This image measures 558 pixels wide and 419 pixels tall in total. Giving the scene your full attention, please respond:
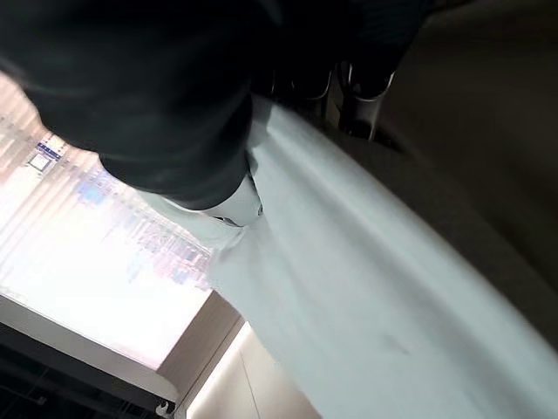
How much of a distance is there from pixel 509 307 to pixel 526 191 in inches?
4.33

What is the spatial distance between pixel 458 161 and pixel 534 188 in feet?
0.137

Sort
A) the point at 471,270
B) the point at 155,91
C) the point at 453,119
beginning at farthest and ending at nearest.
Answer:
the point at 453,119
the point at 471,270
the point at 155,91

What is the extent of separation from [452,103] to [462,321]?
0.536ft

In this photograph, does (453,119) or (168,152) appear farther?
(453,119)

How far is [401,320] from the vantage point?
0.309ft

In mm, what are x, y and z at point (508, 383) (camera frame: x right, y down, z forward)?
(76, 50, 85)

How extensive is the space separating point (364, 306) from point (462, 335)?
3.1 cm

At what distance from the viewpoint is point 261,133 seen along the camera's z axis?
91 mm

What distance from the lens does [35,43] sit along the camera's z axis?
0.162 feet

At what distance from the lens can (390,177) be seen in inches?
3.68

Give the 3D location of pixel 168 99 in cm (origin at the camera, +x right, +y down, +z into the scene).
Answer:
(-2.2, -2.8, 6.2)

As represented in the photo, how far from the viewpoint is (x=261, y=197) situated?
9.9 centimetres

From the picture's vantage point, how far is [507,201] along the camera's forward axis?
0.158 metres

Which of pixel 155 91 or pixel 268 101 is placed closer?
pixel 155 91

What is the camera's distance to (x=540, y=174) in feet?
0.495

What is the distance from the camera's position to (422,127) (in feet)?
0.645

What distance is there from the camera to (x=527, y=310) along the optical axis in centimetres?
8.6

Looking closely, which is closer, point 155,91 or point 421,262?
point 155,91

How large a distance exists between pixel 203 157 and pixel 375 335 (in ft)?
0.284

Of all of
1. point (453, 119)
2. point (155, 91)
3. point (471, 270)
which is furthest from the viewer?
point (453, 119)

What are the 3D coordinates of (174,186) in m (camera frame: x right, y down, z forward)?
(-0.028, -0.011, 0.086)
